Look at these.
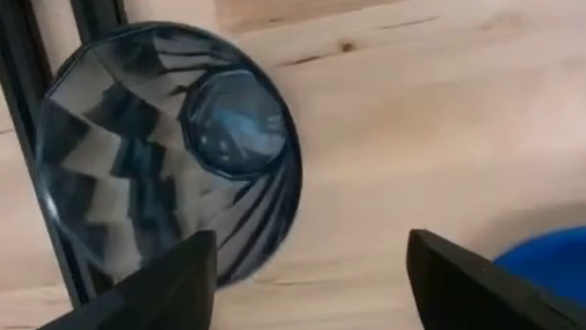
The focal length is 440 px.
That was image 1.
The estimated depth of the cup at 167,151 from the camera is 9.2 in.
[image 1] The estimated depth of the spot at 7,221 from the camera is 9.9 in.
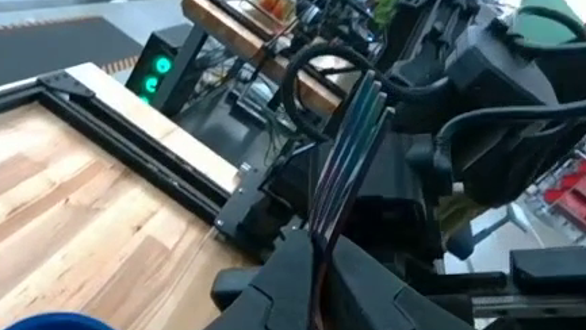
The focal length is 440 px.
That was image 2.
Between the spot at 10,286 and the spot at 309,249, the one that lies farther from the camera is the spot at 10,286.
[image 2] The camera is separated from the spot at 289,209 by 24.0 in.
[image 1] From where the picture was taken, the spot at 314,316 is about 10.1 in away.
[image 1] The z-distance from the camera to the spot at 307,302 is 10.0 in.
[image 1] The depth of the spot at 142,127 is 9.0 in.
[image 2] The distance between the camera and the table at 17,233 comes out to 16.9 in.
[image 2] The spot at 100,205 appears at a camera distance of 20.8 in.
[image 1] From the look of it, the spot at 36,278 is 10.1 in from the camera.
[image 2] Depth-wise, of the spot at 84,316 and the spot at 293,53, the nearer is the spot at 84,316.
